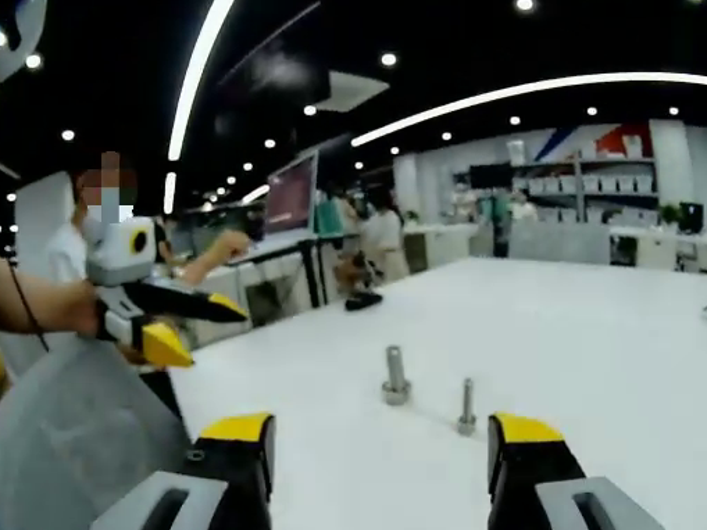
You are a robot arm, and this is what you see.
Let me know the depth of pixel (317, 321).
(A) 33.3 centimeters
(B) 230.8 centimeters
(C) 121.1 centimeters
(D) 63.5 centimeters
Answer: (D) 63.5 centimeters
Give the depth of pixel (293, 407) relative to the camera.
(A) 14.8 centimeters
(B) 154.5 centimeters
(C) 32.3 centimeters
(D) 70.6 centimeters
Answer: (C) 32.3 centimeters
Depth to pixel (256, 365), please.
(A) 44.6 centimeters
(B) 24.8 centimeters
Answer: (A) 44.6 centimeters
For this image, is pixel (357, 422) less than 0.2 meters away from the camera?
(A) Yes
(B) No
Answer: (B) No
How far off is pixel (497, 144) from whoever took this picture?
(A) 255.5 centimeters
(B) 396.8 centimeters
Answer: (B) 396.8 centimeters
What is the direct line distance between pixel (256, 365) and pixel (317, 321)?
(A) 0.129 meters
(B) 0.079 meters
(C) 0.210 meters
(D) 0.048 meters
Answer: (C) 0.210 meters
